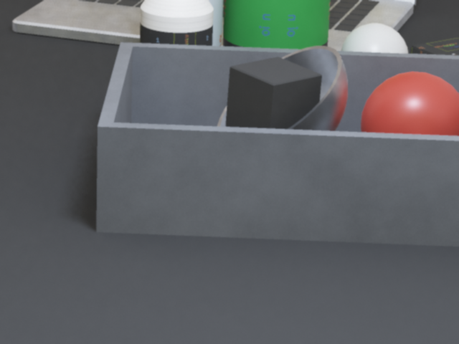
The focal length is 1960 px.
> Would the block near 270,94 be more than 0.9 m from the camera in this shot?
Yes
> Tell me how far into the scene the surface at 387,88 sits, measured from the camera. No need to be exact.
I'd say 1.4 m.
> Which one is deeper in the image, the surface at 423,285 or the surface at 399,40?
My answer is the surface at 399,40.
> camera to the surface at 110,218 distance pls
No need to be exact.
Roughly 1.3 m from the viewpoint.
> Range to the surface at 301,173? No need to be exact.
That's 1.3 m.
